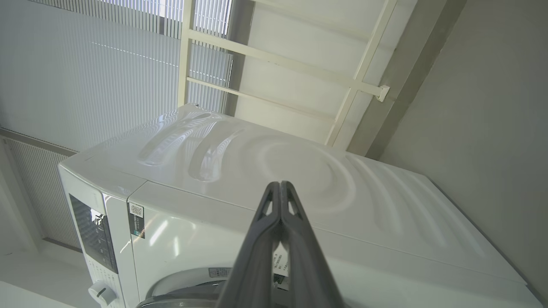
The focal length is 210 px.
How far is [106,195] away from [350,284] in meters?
0.345

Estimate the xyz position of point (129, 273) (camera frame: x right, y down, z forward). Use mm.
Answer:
(-235, 196, 343)

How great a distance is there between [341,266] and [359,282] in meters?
0.043

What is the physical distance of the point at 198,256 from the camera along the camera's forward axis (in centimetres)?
28.9

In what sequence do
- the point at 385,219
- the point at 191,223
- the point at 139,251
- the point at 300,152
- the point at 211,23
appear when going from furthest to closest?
the point at 211,23
the point at 300,152
the point at 385,219
the point at 139,251
the point at 191,223

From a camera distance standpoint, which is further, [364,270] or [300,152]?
[300,152]

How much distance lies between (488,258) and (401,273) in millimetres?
194

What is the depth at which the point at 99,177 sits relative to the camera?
0.290m

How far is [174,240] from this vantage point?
0.281 meters

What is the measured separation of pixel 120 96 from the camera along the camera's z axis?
106.3 centimetres

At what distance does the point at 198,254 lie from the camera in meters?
0.288

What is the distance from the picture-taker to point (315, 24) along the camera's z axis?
82.3 cm

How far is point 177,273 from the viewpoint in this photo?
1.043ft

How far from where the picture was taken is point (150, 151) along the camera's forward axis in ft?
1.192

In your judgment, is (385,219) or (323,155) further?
(323,155)

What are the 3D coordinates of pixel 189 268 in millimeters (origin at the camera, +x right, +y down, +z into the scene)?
(-121, 165, 306)

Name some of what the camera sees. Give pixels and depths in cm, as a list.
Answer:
- knob [101,292]: 39.5 cm

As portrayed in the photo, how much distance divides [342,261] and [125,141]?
0.395 meters
